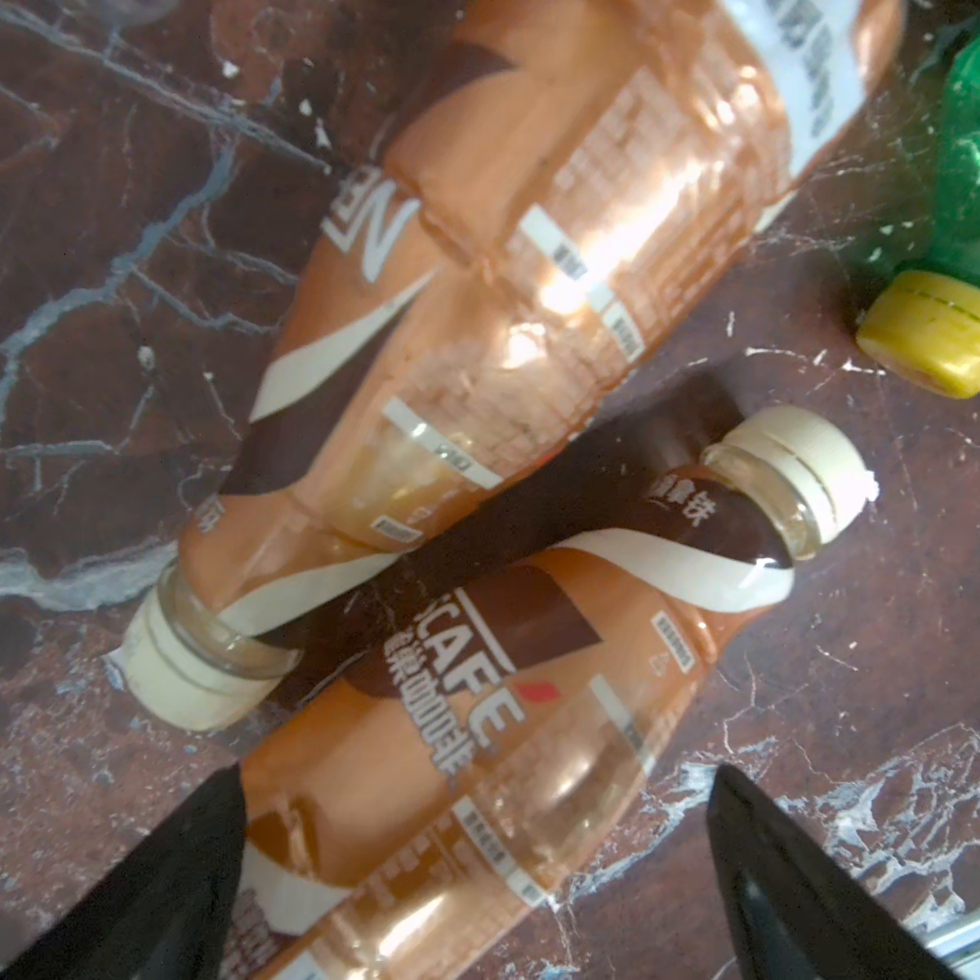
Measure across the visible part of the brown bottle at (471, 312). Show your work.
Actual size ≈ 5.0 cm
Edge pixels: (334, 204), (594, 409)
Apparent size = √((594 - 334)² + (409 - 204)²) = 331 px
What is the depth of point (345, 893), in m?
0.09
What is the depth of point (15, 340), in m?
0.12
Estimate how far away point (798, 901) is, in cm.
6.8
